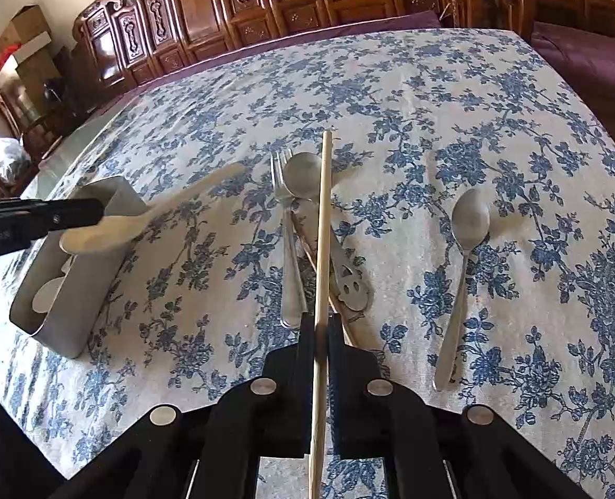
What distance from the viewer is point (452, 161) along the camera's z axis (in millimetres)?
260

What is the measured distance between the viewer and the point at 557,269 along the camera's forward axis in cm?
17.3

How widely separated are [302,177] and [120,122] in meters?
0.639

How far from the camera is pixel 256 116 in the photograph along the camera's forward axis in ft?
1.369

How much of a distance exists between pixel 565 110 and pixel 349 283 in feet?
1.111

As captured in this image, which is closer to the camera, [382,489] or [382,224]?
[382,489]

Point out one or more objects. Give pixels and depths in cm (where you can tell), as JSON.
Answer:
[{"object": "box", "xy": [61, 316], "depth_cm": 22.9}, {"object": "metal spoon", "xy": [304, 175], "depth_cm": 28.6}, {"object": "pale chopstick", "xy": [325, 227]}, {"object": "fork", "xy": [288, 248], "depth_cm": 25.3}]

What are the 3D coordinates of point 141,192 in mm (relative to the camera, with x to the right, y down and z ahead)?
(-225, -76, 389)

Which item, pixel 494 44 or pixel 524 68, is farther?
pixel 494 44

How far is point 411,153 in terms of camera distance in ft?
0.920

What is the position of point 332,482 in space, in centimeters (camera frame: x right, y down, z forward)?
(1.2, 12.8, 14.3)

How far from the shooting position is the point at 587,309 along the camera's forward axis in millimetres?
148

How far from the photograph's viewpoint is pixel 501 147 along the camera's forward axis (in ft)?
0.836

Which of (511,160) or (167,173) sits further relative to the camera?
(167,173)

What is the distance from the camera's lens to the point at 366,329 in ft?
0.640

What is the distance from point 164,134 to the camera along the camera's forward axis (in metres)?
0.493

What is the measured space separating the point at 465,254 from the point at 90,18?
2.168 meters

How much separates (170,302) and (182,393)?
0.083 m
